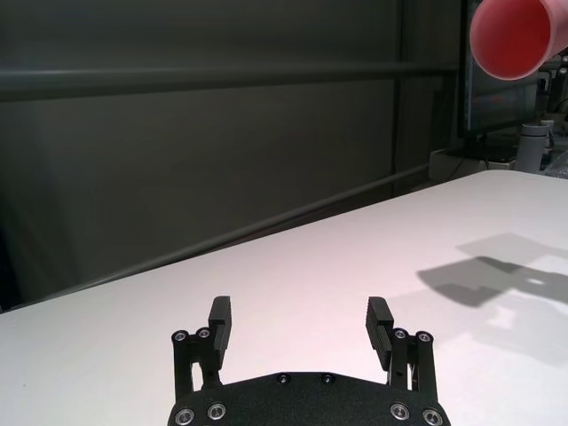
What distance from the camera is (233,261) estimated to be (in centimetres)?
42.8

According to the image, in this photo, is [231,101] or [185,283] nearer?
[185,283]

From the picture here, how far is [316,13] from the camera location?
41.38 inches

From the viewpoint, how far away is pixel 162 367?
0.268 meters

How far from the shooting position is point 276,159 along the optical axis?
106.0 cm

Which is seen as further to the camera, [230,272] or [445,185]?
[445,185]

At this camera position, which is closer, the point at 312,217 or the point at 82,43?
the point at 82,43

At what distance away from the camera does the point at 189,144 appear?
86.4 cm

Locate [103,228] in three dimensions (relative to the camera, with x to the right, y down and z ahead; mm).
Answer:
(-403, 36, 784)

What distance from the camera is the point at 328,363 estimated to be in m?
0.265

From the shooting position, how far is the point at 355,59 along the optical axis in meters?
1.204

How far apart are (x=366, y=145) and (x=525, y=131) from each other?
19.88 inches

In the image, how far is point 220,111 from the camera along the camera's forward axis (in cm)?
89.8

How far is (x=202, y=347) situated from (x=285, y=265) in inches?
10.63

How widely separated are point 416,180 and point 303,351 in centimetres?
125.0

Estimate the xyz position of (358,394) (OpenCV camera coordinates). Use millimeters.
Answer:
(23, 53, 101)

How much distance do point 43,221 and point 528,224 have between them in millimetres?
871

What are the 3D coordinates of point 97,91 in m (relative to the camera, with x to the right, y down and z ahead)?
(-0.290, -0.190, 0.544)

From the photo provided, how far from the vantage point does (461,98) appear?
0.943 m

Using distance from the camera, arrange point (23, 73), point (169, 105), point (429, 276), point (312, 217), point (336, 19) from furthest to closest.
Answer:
1. point (336, 19)
2. point (312, 217)
3. point (169, 105)
4. point (23, 73)
5. point (429, 276)

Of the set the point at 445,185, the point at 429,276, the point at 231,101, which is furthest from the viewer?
the point at 231,101

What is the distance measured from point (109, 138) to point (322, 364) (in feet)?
2.240
